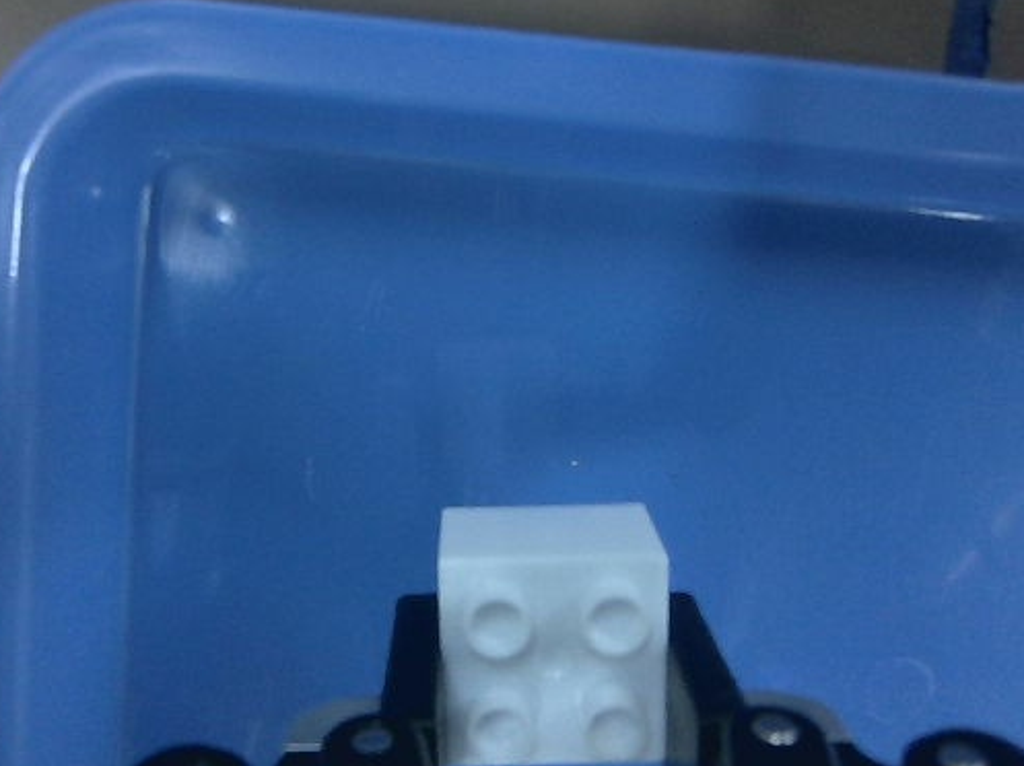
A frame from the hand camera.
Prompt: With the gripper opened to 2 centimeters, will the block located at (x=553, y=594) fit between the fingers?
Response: No.

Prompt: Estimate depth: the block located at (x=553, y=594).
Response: That's 138 millimeters.

